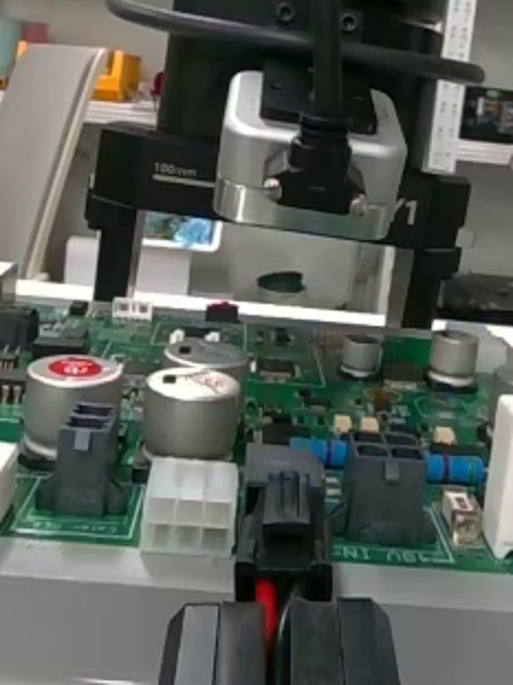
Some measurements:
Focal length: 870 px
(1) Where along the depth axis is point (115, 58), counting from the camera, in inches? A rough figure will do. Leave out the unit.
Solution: 96
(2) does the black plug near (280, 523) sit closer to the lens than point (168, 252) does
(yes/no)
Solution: Yes.
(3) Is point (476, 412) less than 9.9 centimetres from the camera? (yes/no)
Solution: No.
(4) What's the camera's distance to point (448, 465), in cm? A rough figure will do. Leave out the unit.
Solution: 18
